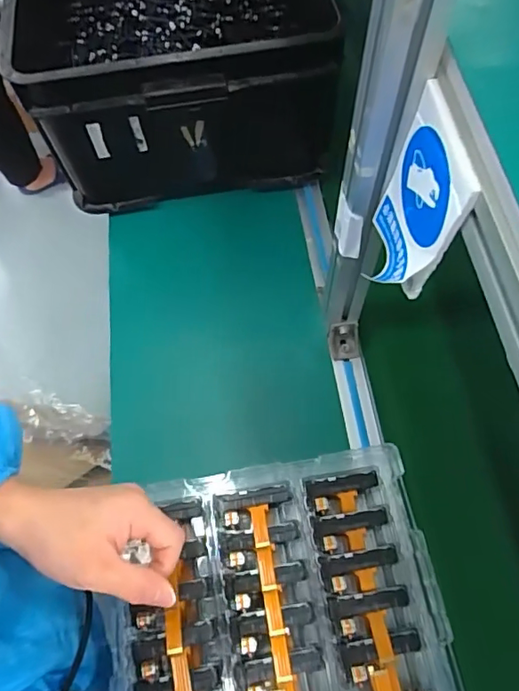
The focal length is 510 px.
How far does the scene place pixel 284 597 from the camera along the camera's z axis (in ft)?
1.424

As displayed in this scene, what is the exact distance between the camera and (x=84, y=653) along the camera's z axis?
46.1cm

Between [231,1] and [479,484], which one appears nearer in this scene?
[479,484]

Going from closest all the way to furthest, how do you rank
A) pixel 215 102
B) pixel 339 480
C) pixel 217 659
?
pixel 217 659 < pixel 339 480 < pixel 215 102

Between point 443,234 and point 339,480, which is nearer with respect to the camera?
point 443,234

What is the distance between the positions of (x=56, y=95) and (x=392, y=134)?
450 millimetres

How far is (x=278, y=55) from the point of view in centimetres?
61.2

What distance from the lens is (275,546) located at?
45.2 cm

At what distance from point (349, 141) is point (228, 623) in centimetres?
42.3

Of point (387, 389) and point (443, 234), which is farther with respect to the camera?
point (387, 389)

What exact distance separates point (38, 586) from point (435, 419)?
0.551 metres

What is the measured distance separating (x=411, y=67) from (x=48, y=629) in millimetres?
509

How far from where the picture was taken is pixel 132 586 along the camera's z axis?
37.3 centimetres

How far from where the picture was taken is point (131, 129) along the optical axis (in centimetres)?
69.4

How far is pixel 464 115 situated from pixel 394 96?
0.194ft

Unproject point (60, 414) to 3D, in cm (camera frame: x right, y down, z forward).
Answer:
(-43.6, 15.1, 111.8)

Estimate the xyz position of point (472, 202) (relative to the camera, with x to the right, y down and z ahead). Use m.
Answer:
(0.131, -0.088, 0.313)

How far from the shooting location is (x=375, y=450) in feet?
1.572

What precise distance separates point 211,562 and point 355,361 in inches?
13.71

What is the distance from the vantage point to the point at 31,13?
1.000 metres

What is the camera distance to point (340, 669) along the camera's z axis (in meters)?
0.412

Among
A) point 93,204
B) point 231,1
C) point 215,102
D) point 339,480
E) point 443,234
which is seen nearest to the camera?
point 443,234

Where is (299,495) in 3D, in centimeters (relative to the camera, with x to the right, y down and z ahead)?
(3.7, 13.8, 46.9)
